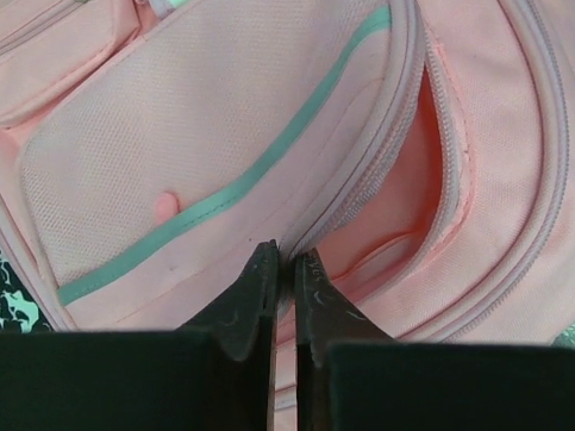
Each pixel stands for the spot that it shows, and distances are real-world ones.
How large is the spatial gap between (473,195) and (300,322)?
86 mm

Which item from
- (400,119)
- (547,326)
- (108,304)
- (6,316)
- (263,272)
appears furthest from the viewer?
(6,316)

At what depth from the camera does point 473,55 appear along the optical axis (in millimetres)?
154

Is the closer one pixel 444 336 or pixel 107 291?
pixel 444 336

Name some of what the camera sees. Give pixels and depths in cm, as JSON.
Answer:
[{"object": "bag", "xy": [207, 106], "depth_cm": 18.9}]

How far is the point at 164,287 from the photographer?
0.193 m

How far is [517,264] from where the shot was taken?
14.5 centimetres

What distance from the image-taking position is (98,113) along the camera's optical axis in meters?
0.205

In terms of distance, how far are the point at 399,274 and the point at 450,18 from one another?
0.295 ft

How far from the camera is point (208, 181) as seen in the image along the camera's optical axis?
19.0 centimetres

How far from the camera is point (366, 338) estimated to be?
8.2 centimetres

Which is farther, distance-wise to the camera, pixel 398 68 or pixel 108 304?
pixel 108 304

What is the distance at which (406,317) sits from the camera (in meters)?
0.152

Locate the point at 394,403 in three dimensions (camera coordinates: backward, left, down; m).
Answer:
(-0.032, -0.007, 0.013)

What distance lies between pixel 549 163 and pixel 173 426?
149mm

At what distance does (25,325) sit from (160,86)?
0.279 meters

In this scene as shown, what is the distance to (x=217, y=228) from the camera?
186 mm

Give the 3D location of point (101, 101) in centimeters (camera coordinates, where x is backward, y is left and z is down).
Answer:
(-20.4, 8.3, -5.1)
